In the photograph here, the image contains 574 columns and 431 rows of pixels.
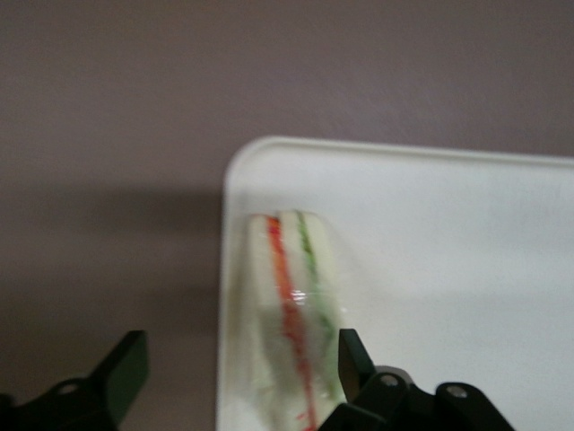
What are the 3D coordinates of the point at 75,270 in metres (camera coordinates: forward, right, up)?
(0.253, -0.156, -0.037)

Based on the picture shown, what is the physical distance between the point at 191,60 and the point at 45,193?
13.9cm

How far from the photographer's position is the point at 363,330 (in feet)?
0.863

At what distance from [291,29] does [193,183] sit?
0.408 ft

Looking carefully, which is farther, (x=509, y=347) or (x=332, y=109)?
(x=509, y=347)

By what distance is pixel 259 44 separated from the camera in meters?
0.233

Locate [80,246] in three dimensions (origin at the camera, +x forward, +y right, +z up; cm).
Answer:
(25.0, -15.1, -1.9)

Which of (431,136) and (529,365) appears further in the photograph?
(529,365)

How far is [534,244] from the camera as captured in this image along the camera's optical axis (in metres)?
0.256

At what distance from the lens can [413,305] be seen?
0.261 m

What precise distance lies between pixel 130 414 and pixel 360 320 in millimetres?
194

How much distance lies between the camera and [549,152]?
0.246 meters

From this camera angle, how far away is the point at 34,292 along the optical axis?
254 mm

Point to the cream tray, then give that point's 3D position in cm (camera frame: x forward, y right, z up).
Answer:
(466, 233), at (25.4, 13.0, -1.0)

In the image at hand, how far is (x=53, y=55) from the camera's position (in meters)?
0.231

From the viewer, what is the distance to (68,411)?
93mm

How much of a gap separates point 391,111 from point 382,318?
0.494 ft

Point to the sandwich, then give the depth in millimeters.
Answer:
[291, 306], 194 millimeters
